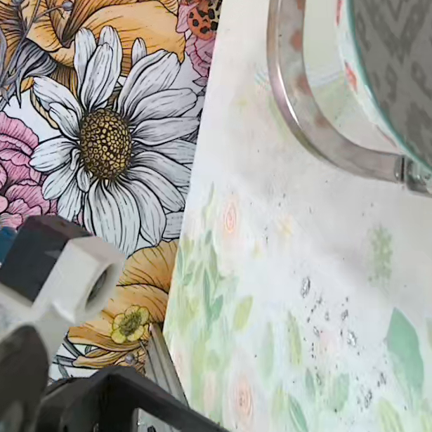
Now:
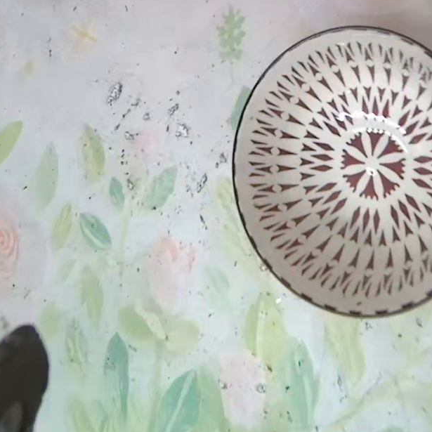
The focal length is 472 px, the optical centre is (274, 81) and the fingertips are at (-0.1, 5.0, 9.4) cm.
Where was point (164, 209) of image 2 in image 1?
[342, 415]
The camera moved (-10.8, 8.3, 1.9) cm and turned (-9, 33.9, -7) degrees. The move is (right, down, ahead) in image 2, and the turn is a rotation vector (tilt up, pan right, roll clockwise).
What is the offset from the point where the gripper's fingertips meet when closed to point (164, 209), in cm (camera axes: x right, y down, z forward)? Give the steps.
Match in image 1: (342, 415)
Lens distortion: small
Corrected for the turn = (342, 415) rotated by (9, -33.9, 7) degrees = (14, 333)
Shift in x = 14 - 164 = -150 px
Pixels from centre = 14 - 274 = -260 px
Depth = (focal length * move right - pixels from centre * move ahead) / shift = (472 * (-10.8) - (-260) * 1.9) / (-150) = (-5097.6 - (-494)) / (-150) = -4603.6 / (-150) = 30.7 cm
Right of the camera ~ -7.2 cm
Down from the camera ~ 7.8 cm
From the fingertips = (right, down, depth) - fingertips = (-7.2, 7.8, 30.7) - (-0.1, 5.0, 9.4) = (-7.1, 2.8, 21.3) cm
Is that point where the fingertips would close? no
